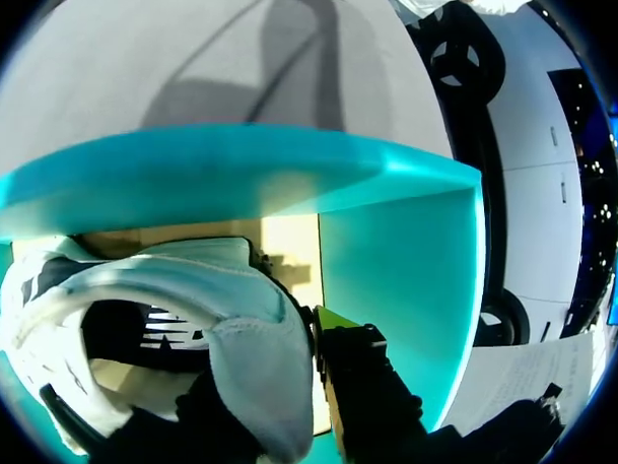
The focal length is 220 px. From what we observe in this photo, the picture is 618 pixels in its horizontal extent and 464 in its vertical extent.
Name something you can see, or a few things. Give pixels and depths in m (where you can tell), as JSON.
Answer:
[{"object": "teal box", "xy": [397, 290], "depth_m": 0.104}, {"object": "white shoe", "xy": [243, 320]}]

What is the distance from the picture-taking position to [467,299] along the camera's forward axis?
6.6 cm

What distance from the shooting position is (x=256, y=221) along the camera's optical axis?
165 mm

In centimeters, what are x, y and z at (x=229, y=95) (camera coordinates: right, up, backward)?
(-7.1, 12.2, -15.5)

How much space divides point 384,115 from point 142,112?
0.865ft

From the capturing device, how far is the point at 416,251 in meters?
0.091

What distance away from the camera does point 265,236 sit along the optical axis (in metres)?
0.168

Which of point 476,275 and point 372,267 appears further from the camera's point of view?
point 372,267

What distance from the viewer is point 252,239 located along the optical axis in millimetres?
164

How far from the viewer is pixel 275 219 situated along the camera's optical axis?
0.563ft

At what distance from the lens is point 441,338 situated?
0.076 m

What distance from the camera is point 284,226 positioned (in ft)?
0.573

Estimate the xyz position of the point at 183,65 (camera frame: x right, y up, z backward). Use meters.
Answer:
(-0.121, 0.160, -0.133)

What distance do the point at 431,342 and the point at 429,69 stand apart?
8.695ft

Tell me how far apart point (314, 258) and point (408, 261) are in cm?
9.9

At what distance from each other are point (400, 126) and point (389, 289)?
22.6 cm

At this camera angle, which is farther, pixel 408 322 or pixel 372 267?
pixel 372 267
